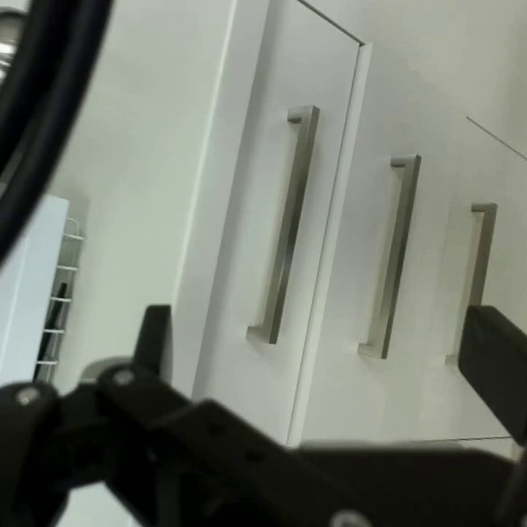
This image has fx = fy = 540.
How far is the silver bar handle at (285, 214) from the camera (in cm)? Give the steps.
Real size: about 23.9 cm
Opposite edges: (262, 340), (305, 106)
Size in the image = sqrt((305 - 262)^2 + (340 - 106)^2) = 238 px
Depth = focal length * real size / size in the image = 540 * 23.9 / 238 = 54.2 cm
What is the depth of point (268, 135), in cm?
53.3
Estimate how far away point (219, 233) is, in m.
0.481
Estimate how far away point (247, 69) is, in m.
0.487
